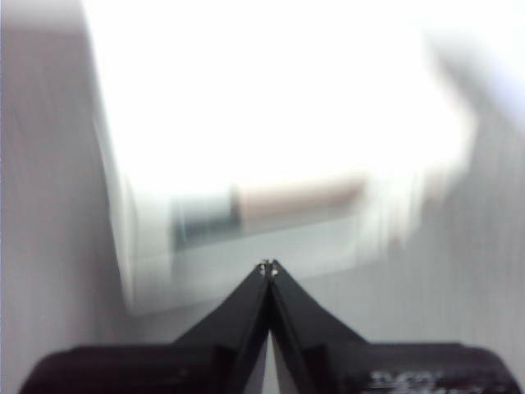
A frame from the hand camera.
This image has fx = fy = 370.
Robot, how far are your fingertips from the oven near (270, 148), in cm? Tell me briefly.
20.2 centimeters.
